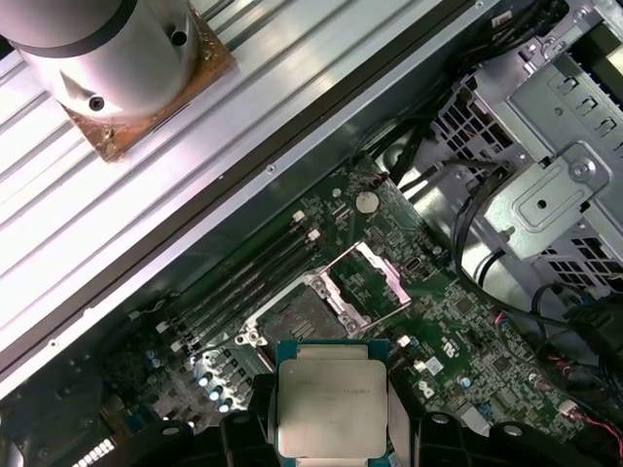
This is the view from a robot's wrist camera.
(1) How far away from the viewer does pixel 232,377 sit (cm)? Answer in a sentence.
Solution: Relative to the camera, pixel 232,377 sits at a depth of 32.6 cm.
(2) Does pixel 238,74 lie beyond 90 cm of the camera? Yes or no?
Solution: no
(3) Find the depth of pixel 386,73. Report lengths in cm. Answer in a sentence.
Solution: The range from the camera to pixel 386,73 is 19.5 cm.
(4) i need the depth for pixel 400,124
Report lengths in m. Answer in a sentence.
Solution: From where the picture was taken, pixel 400,124 is about 0.362 m away.
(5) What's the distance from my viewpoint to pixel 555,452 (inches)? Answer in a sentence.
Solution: The camera sees pixel 555,452 at a depth of 3.6 in.
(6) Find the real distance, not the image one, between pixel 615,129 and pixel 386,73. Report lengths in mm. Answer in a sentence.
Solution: Pixel 615,129 and pixel 386,73 sit about 180 mm from each other.
